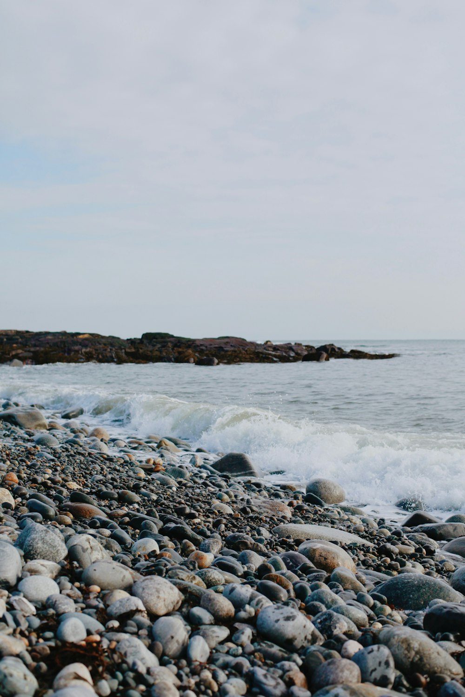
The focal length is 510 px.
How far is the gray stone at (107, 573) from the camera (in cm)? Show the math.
Opposite edges: (81, 578), (133, 578)
Real span ≈ 28.0 cm
Apparent span = 133 − 81 = 52 px
Distance from the camera = focal length × real span / apparent span = 510 × 28.0 / 52 = 274.6 cm
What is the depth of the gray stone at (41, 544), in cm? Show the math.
Opposite edges: (14, 544), (65, 544)
Real span ≈ 29.9 cm
Apparent span = 65 − 14 = 51 px
Distance from the camera = focal length × real span / apparent span = 510 × 29.9 / 51 = 299.0 cm
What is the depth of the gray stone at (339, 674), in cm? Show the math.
Opposite edges: (311, 681), (360, 671)
Real span ≈ 22.6 cm
Apparent span = √((360 − 311)² + (681 − 671)²) = 50 px
Distance from the camera = focal length × real span / apparent span = 510 × 22.6 / 50 = 230.5 cm
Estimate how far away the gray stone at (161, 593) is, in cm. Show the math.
Opposite edges: (142, 576), (172, 611)
Real span ≈ 23.9 cm
Apparent span = √((172 − 142)² + (611 − 576)²) = 46 px
Distance from the camera = focal length × real span / apparent span = 510 × 23.9 / 46 = 265.0 cm
